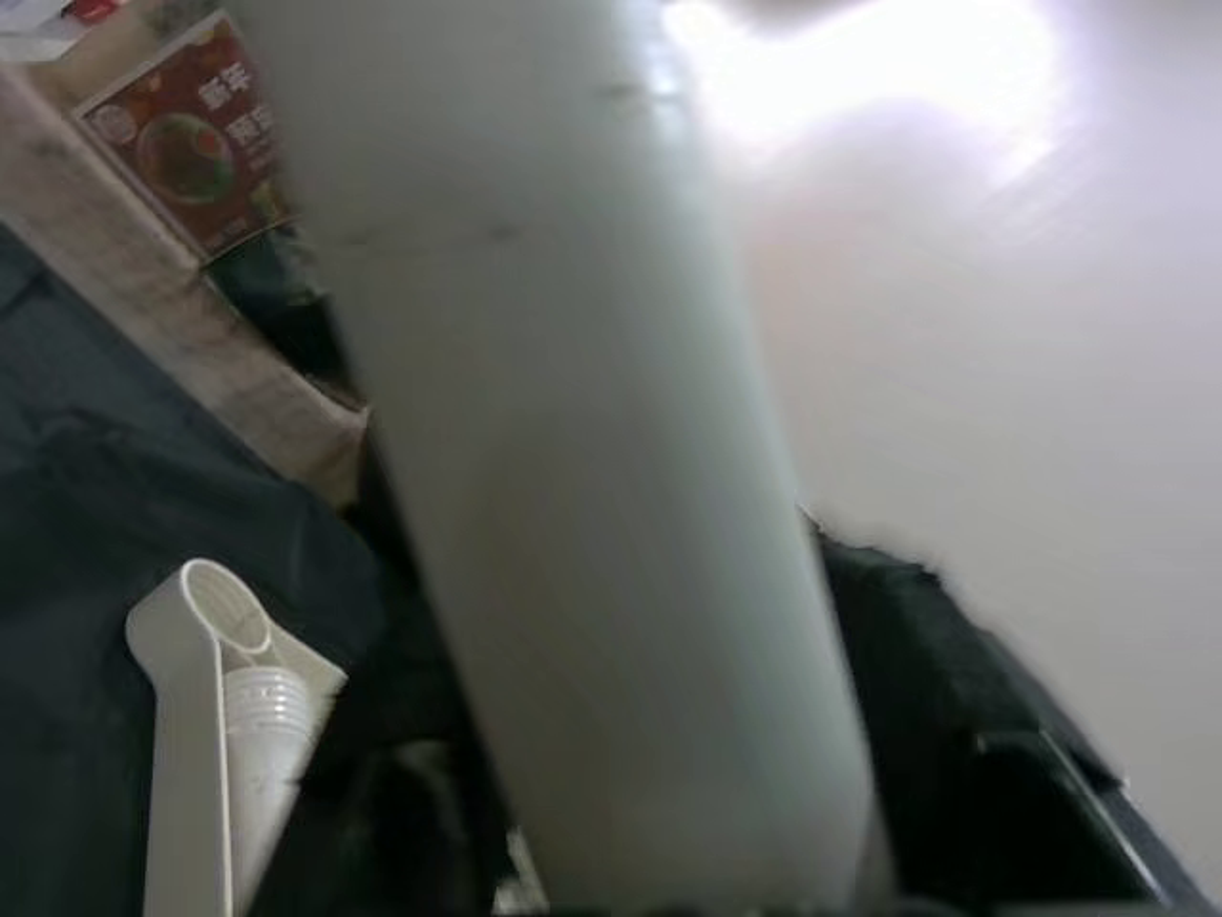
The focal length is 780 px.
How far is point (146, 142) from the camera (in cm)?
80.5
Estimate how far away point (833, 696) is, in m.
0.060
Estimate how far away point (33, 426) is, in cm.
39.0
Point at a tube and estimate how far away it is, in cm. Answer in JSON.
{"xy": [571, 459], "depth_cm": 5.4}
